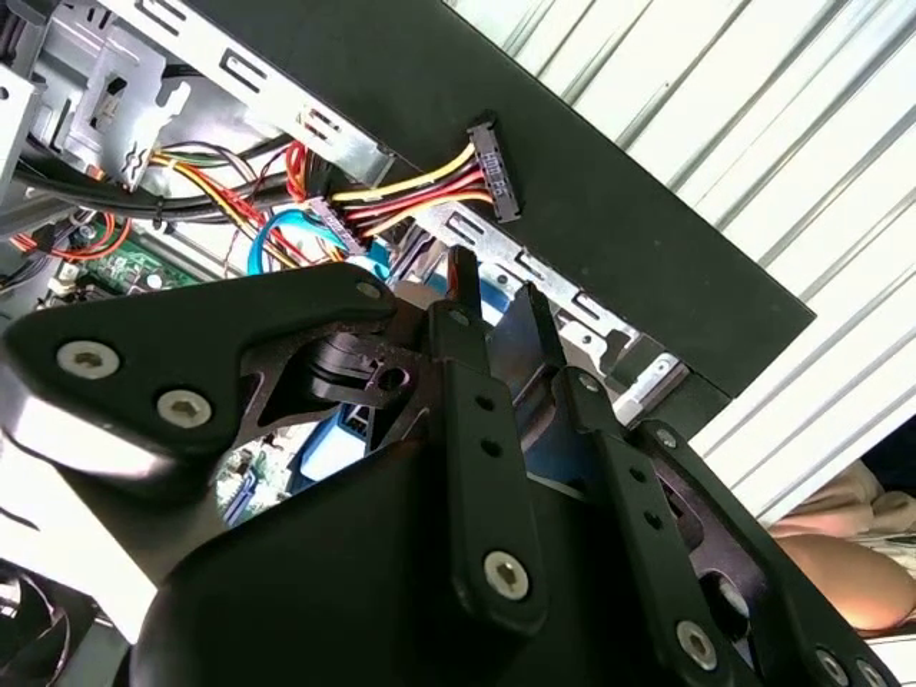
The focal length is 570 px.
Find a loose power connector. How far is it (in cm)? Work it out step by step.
Pixel: (494, 163)
Endpoints: (479, 124), (508, 221)
Size in the image = √((508 − 479)² + (221 − 124)²) = 101 px
True size ≈ 2.4 cm
Depth = focal length × true size ÷ size in the image = 570 × 2.4 ÷ 101 = 13.5 cm
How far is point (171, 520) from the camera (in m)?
0.067
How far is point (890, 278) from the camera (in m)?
0.350
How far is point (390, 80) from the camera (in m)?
0.138
